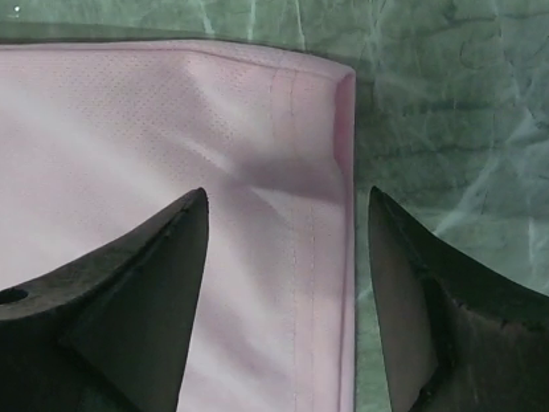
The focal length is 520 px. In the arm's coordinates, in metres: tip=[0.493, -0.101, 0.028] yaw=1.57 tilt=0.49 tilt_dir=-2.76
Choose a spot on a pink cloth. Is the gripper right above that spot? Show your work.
Pink cloth: at (19, 156)
Going straight down, the gripper lands at: (294, 182)
Error right in the picture ~ -0.096 m
Error up in the picture ~ 0.000 m
Picture right, in the arm's axes = (cos(yaw), sin(yaw)) = (cos(1.57), sin(1.57)) = (0.001, 1.000)
Picture up, in the arm's axes = (-sin(yaw), cos(yaw)) = (-1.000, 0.001)
Move = error right * picture right + error up * picture up = -0.096 * (0.001, 1.000) + 0.000 * (-1.000, 0.001) = (0.000, -0.096) m
Target = tip + move = (0.493, -0.101) + (0.000, -0.096) = (0.493, -0.197) m
Length of the move = sqrt(0.000**2 + (-0.096)**2) = 0.096 m
Lined up (within 0.02 m)? 0.096 >= 0.02, so no
